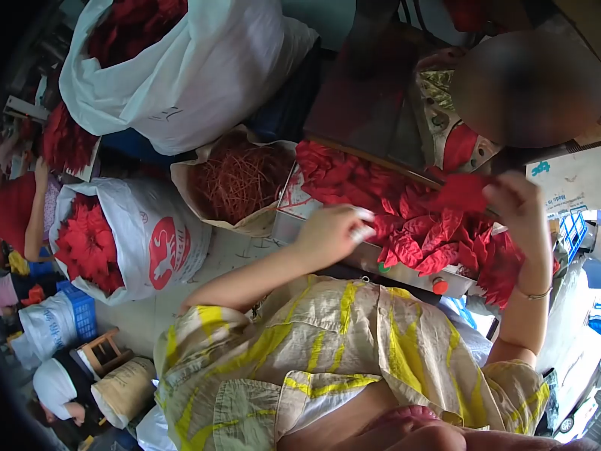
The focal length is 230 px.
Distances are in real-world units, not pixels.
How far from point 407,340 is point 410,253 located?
0.736ft

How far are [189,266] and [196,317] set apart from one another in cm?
83.0

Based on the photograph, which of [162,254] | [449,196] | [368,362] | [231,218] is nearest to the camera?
[368,362]

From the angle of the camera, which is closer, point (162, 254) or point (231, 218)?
point (231, 218)

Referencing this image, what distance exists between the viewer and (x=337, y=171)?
444mm

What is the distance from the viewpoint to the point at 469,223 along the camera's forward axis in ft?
1.28

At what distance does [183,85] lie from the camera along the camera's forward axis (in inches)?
9.30

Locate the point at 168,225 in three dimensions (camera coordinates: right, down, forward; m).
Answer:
(-0.486, 0.001, 0.747)

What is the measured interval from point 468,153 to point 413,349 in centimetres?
28.2

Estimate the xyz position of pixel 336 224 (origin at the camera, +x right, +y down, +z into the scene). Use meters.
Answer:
(0.053, -0.001, 0.340)

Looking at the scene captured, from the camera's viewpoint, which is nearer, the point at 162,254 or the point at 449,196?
the point at 449,196

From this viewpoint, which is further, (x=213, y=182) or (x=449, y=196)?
(x=213, y=182)

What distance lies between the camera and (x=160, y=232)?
69.0 cm

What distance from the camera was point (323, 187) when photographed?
444mm

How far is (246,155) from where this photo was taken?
1.967ft

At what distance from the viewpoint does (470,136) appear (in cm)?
25.1

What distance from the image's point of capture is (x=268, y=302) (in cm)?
45.7

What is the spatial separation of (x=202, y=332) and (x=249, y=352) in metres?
0.08

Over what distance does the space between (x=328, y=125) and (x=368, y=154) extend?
0.264ft

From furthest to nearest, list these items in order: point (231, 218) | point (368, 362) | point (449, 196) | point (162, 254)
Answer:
point (162, 254) > point (231, 218) > point (449, 196) > point (368, 362)

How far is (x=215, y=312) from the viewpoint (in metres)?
0.29

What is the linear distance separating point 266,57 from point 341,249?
1.351 ft

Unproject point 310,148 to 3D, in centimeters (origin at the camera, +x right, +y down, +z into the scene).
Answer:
(1.7, -15.6, 44.8)
